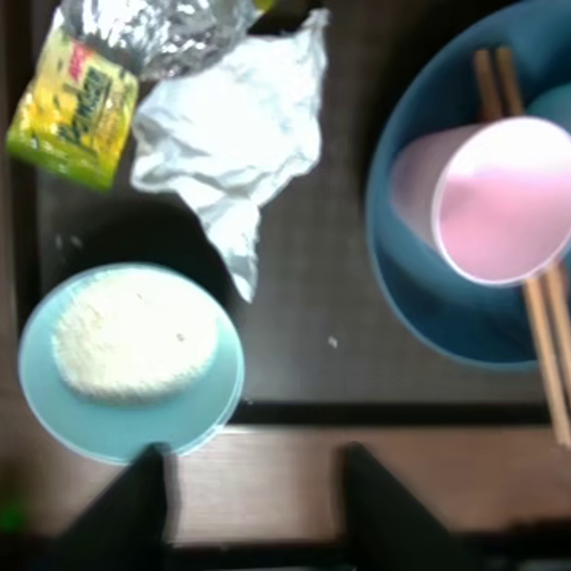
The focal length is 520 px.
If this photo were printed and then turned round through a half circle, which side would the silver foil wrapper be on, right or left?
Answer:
Right
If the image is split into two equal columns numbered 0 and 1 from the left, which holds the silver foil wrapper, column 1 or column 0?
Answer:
Column 0
